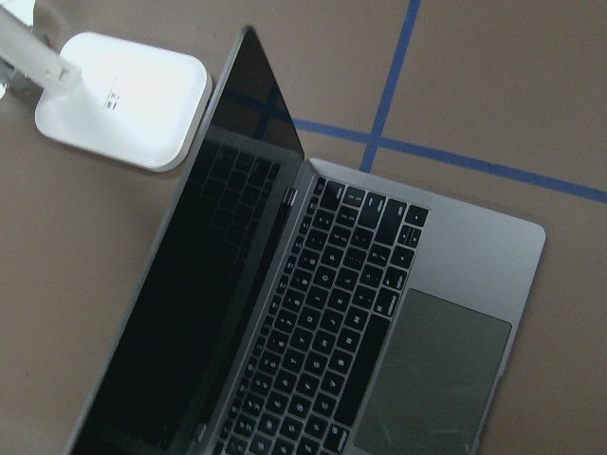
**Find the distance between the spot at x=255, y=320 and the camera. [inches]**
Roughly 15.2 in.

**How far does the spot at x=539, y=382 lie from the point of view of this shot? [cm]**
It's about 34.6 cm away.

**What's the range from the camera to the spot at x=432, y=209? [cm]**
About 37.6 cm from the camera.

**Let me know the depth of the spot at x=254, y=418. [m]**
Somewhere near 0.374 m.

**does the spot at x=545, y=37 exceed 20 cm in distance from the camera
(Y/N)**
Y.

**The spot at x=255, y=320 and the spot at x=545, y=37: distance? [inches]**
Just about 14.2 in.

